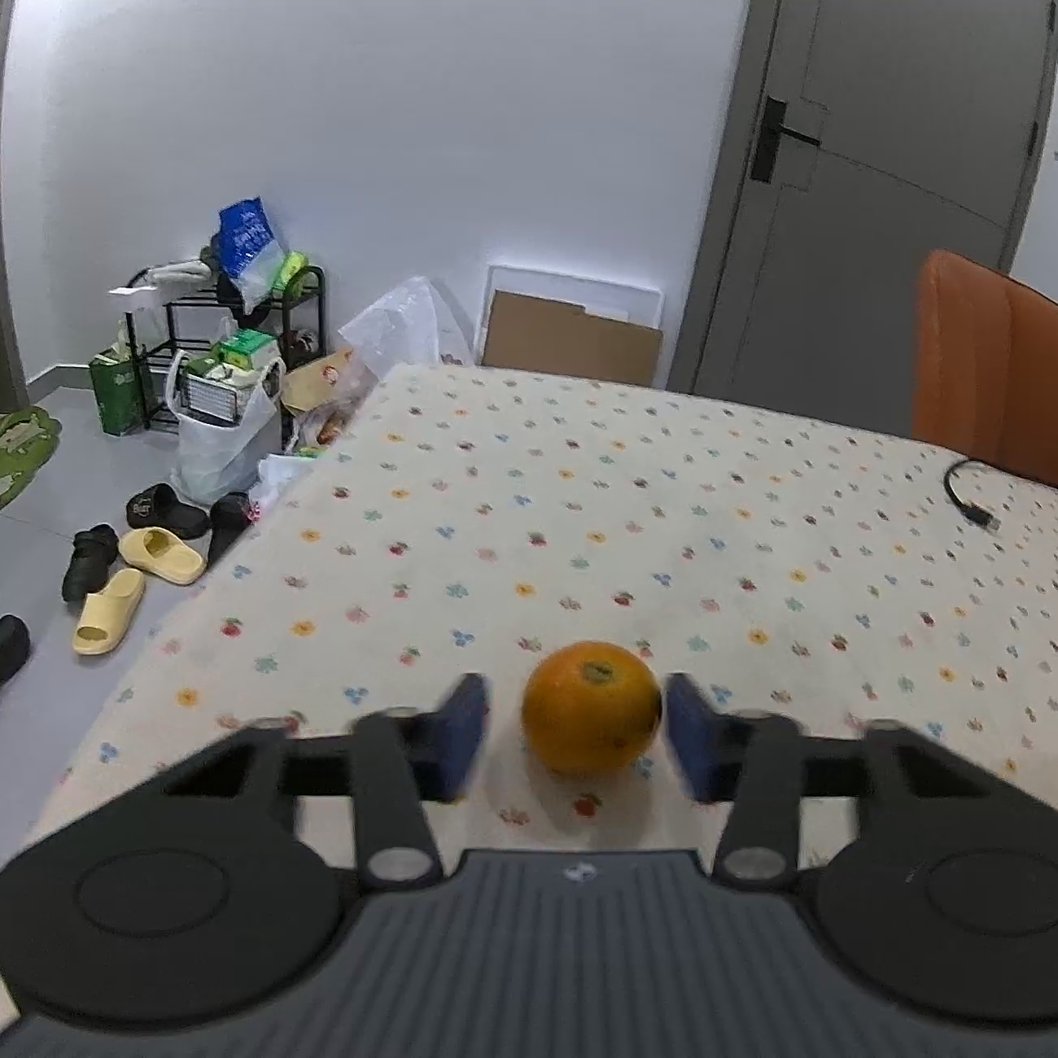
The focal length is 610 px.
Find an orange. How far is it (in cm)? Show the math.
Pixel: (592, 703)
Endpoints: (591, 641), (591, 774)
Size in pixels = 774 − 641 = 133 px
Actual size ≈ 3.6 cm
Depth = focal length × actual size / size in pixels = 610 × 3.6 / 133 = 16.5 cm
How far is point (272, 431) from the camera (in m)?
1.383
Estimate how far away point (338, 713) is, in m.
0.167
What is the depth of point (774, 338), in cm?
149.9
